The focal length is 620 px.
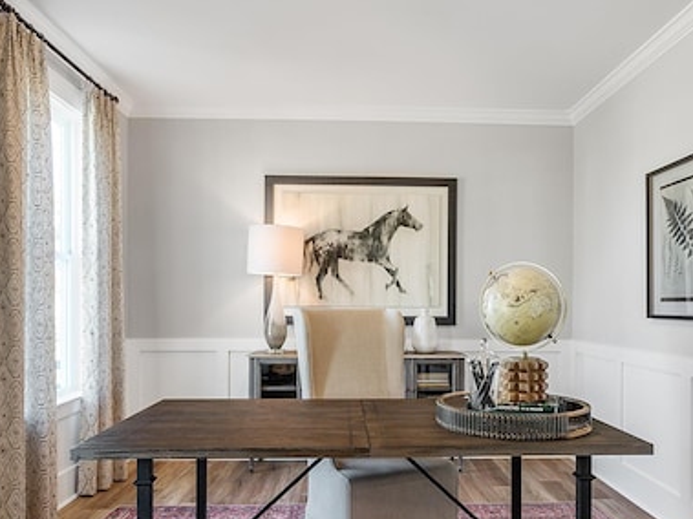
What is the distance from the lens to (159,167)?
15.0 feet

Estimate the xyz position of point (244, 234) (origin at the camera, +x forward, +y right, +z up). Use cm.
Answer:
(454, -74, 17)

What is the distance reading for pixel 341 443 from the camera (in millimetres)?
1821

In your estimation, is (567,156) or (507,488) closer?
(507,488)

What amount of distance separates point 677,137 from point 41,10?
3.17 metres

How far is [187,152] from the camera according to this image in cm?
457

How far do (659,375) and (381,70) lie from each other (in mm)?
2320

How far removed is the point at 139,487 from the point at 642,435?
2.72 m

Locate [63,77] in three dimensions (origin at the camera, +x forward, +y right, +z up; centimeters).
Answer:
(352, -155, 99)

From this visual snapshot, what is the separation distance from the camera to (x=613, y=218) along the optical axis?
385 centimetres

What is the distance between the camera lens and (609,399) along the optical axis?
12.5 ft

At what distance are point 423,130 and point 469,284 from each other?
1.17 meters

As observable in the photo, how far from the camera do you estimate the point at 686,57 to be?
299 cm

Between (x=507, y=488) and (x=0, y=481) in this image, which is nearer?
(x=0, y=481)

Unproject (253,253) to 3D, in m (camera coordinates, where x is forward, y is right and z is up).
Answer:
(4.15, -0.61, 0.04)

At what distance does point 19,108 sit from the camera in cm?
284

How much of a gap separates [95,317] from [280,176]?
5.26 feet

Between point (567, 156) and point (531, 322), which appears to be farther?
point (567, 156)

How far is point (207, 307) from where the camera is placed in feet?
14.8

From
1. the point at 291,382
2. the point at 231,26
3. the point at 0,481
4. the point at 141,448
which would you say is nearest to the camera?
the point at 141,448

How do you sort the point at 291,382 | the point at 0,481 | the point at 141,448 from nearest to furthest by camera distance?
the point at 141,448, the point at 0,481, the point at 291,382

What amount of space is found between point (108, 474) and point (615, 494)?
9.85 feet

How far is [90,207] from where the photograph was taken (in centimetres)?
370
